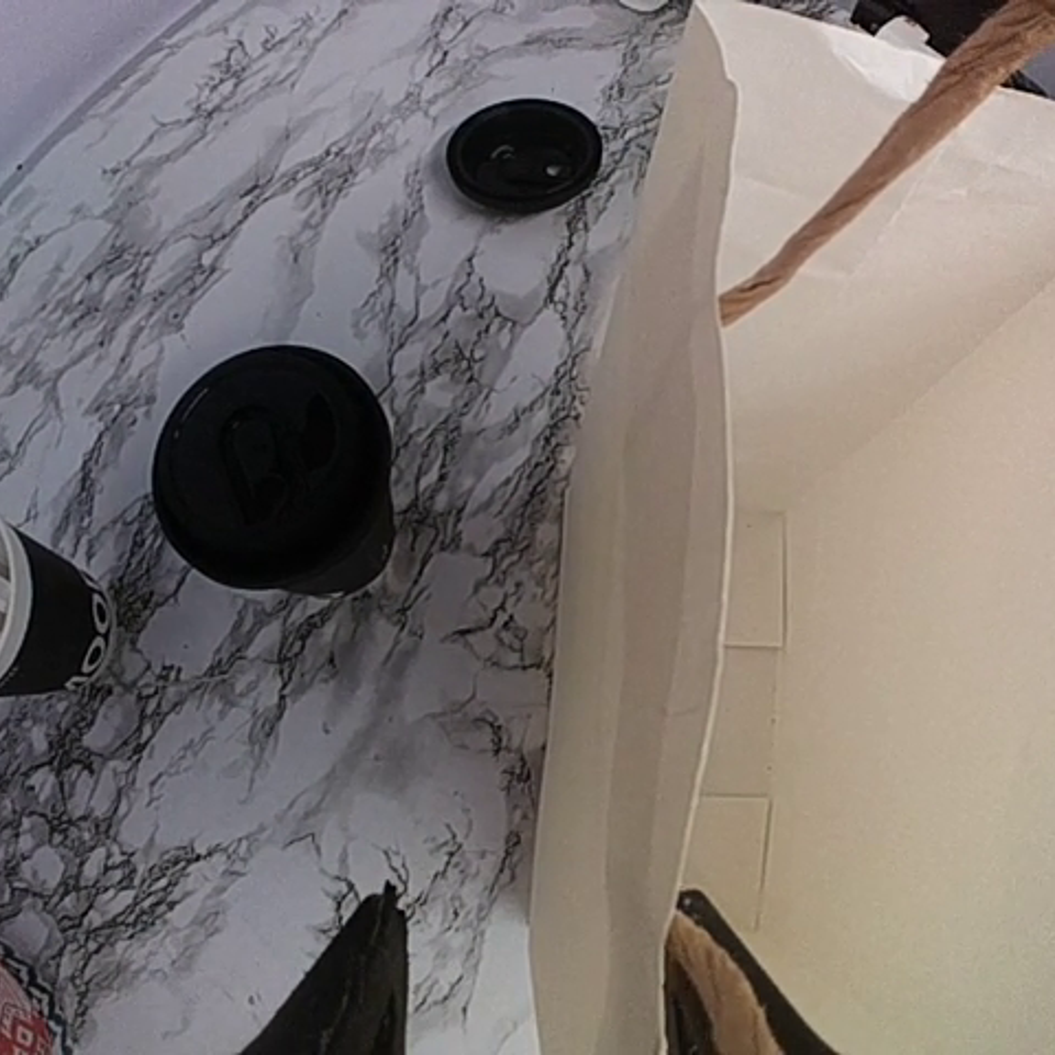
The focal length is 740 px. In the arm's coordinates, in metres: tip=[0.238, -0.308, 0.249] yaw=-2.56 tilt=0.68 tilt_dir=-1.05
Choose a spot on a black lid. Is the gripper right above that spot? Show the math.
Black lid: at (526, 154)
Going straight down, the gripper lands at: (512, 792)
Gap right in the image: about 0.012 m
Gap up in the image: about 0.351 m
Image right, in the arm's axes = (cos(yaw), sin(yaw)) = (cos(-2.56), sin(-2.56)) = (-0.836, -0.549)
Image up, in the arm's axes = (-sin(yaw), cos(yaw)) = (0.549, -0.836)
Move = gap right * image right + gap up * image up = 0.012 * (-0.836, -0.549) + 0.351 * (0.549, -0.836) = (0.183, -0.300) m
Target = tip + move = (0.238, -0.308) + (0.183, -0.300) = (0.421, -0.608) m
Distance to move = sqrt(0.183^2 + (-0.300)^2) = 0.351 m
Lined up (within 0.02 m)? 0.351 >= 0.02, so no
